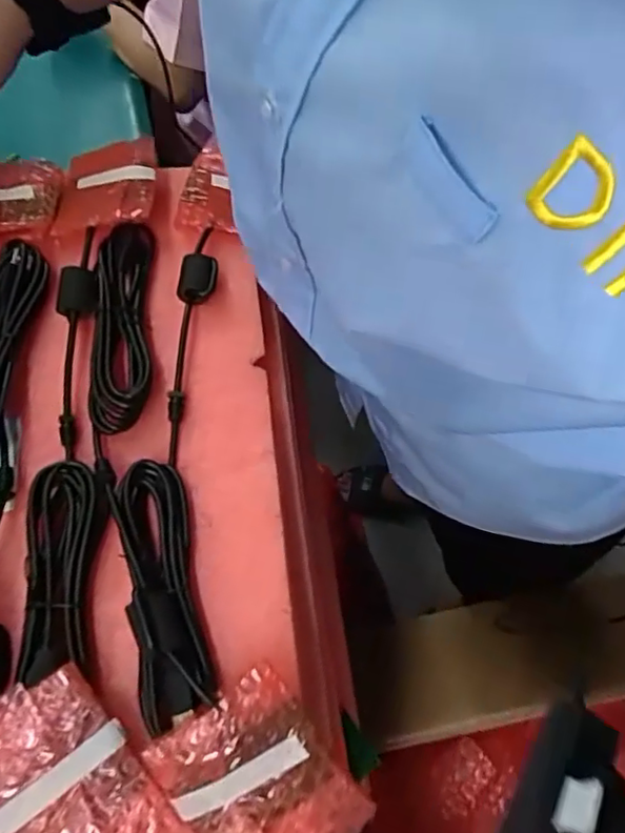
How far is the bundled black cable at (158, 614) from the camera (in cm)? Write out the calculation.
Edges: (146, 459), (182, 715)
Actual span: about 13.6 cm
Apparent span = sqrt((182 - 146)^2 + (715 - 459)^2) = 259 px
Focal length: about 630 px
Distance from the camera = focal length * actual span / apparent span = 630 * 13.6 / 259 = 33.1 cm
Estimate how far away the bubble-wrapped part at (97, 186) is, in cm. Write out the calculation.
Edges: (62, 191), (155, 191)
Actual span: about 6.9 cm
Apparent span = 155 - 62 = 93 px
Distance from the camera = focal length * actual span / apparent span = 630 * 6.9 / 93 = 46.7 cm
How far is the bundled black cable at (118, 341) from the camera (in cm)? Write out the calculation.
Edges: (127, 221), (118, 433)
Actual span: about 13.9 cm
Apparent span = sqrt((127 - 118)^2 + (433 - 221)^2) = 212 px
Distance from the camera = focal length * actual span / apparent span = 630 * 13.9 / 212 = 41.3 cm
